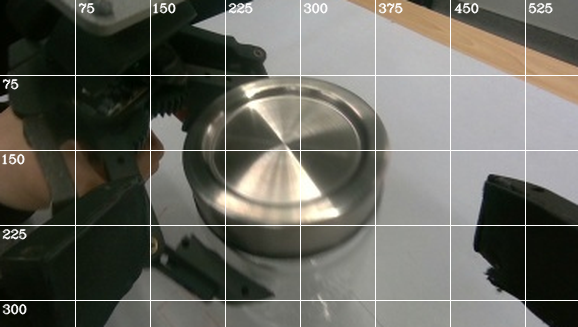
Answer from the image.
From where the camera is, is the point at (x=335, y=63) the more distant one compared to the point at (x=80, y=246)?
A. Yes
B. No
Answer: A
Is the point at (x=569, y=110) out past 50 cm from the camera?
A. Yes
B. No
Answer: B
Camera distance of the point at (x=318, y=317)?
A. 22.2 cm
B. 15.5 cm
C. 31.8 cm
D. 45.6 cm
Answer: A
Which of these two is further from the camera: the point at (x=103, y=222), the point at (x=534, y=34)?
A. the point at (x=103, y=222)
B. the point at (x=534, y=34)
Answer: B
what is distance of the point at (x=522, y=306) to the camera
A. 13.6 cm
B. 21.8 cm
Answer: B
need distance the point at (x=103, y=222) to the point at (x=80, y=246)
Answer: 0.7 cm
